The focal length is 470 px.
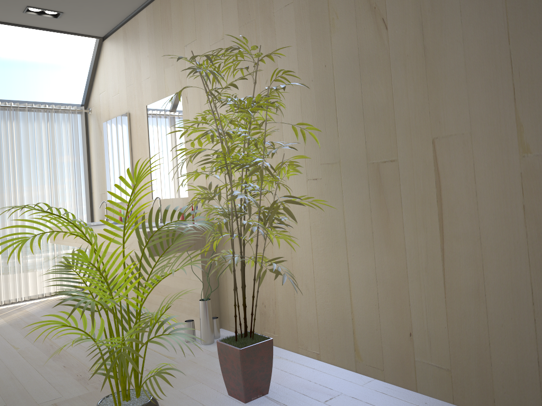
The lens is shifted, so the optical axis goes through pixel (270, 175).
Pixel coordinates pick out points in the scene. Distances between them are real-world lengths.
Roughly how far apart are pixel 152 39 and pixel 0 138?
2.03 metres

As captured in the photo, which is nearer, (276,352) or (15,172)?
(276,352)

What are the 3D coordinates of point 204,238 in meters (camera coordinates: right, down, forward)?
(-0.49, 0.46, 3.41)

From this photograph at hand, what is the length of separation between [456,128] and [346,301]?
1.08 m

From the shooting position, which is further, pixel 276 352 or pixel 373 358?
pixel 276 352

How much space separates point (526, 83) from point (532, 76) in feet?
0.10

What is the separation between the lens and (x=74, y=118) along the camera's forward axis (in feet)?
17.5

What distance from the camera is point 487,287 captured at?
6.28 feet

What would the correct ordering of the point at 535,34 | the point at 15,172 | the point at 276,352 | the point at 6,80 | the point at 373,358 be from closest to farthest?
the point at 535,34
the point at 373,358
the point at 276,352
the point at 15,172
the point at 6,80

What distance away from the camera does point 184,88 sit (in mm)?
2182

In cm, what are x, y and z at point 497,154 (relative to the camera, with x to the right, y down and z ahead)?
(90, -8, 186)

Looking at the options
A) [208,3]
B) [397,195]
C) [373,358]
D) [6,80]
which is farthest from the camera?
[6,80]

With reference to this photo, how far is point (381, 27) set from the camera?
7.45 feet

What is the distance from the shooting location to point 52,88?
47.4 feet

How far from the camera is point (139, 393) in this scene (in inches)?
72.9

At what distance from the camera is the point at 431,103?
82.0 inches

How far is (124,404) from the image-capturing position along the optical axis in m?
1.80

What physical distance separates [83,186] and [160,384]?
11.1 feet

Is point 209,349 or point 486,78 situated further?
point 209,349

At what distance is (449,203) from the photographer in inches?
79.8

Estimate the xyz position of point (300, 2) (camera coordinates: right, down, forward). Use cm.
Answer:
(17, -99, 269)

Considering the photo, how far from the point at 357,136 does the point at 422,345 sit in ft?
3.44

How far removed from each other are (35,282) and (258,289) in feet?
11.9
